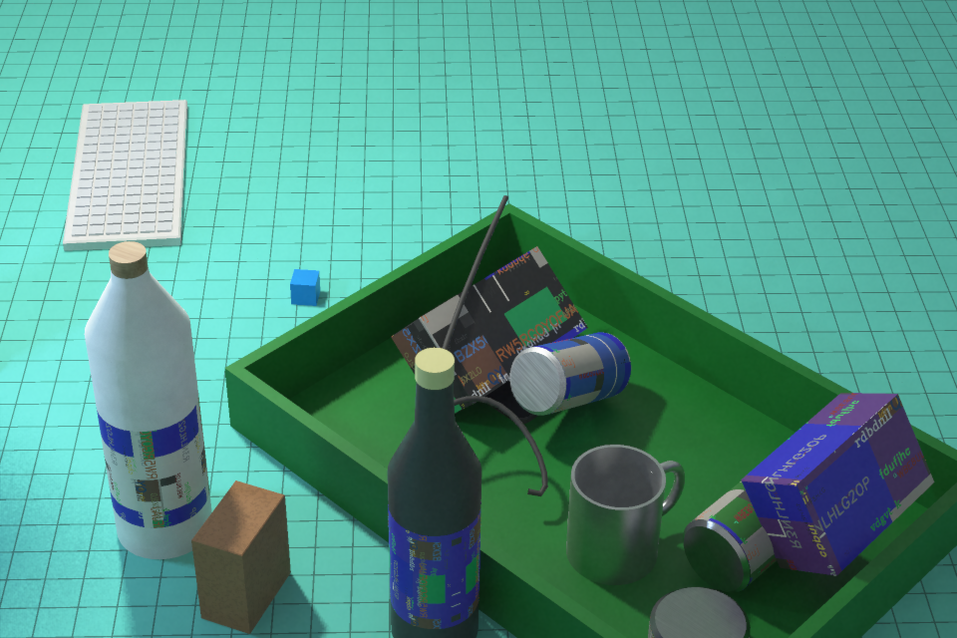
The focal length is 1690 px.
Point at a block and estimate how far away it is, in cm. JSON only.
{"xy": [305, 287], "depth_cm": 181.6}
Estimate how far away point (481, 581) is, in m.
1.47
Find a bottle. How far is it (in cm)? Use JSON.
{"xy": [148, 410], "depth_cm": 142.2}
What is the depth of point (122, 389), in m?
1.41
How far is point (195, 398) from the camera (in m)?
1.46
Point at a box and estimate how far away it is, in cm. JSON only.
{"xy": [241, 556], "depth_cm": 140.4}
